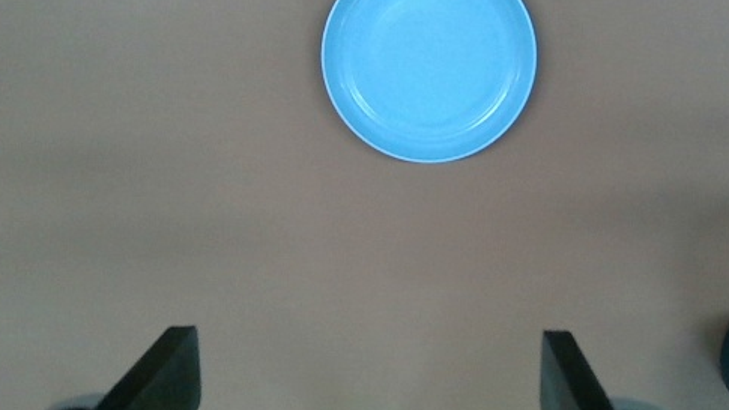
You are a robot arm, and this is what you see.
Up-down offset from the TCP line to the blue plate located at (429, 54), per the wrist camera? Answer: up: 8.8 centimetres
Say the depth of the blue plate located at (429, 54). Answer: 55.6 centimetres
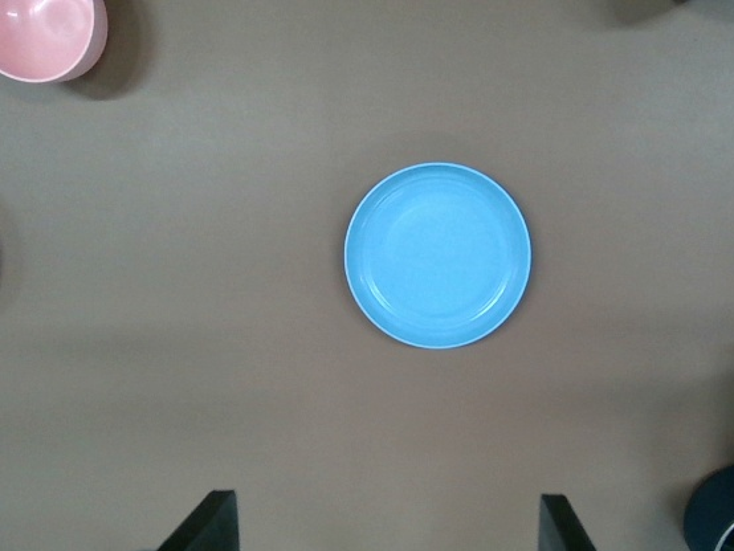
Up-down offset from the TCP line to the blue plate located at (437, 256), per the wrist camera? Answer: up: 8.3 centimetres
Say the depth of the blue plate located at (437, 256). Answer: 56.5 centimetres
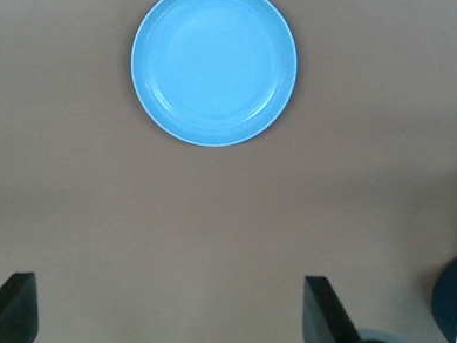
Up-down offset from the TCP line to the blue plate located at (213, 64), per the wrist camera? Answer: up: 8.4 centimetres
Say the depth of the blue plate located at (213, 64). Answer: 56.2 centimetres
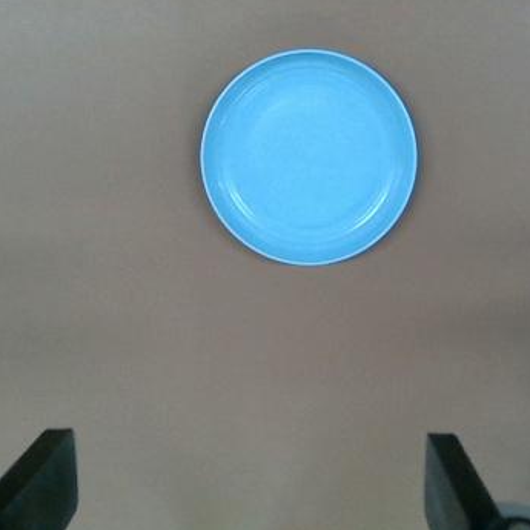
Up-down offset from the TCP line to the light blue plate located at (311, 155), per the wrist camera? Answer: up: 8.4 centimetres
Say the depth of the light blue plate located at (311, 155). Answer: 56.5 centimetres
